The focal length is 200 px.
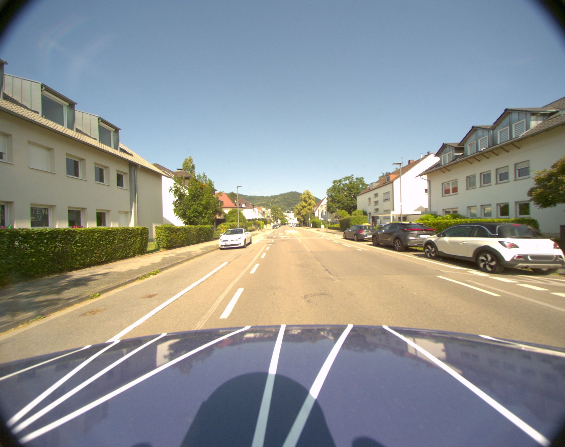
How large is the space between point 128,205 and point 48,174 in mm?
5297

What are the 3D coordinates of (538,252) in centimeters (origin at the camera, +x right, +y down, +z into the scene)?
(672, 70, 523)

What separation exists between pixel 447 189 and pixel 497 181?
7.63m

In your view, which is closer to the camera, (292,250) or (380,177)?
(292,250)

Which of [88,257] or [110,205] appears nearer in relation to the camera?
[88,257]

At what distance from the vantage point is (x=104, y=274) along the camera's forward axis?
692cm

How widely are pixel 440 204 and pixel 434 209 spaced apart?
28.3 inches

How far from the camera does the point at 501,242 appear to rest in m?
5.57

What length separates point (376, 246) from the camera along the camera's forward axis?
38.6 feet

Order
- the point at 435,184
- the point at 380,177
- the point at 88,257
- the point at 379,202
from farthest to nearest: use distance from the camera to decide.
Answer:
the point at 380,177 > the point at 379,202 > the point at 435,184 > the point at 88,257

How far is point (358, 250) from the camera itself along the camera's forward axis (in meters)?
10.3

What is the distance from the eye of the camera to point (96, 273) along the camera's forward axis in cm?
711

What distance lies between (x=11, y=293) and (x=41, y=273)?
3.48 feet

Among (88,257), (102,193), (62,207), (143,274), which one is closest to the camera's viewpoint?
(143,274)

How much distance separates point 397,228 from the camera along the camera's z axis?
10.7 metres

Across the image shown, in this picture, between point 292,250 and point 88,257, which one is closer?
point 88,257

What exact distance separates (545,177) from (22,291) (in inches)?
830

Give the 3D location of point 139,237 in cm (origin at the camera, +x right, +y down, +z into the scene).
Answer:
(-726, 58, 997)

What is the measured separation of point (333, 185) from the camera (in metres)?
60.6

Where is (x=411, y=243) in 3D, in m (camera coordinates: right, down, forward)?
(6.15, 0.86, 9.54)

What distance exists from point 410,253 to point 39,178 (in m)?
18.4

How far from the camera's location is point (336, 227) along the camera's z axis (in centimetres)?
4181

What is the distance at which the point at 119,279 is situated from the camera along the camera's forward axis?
637 centimetres
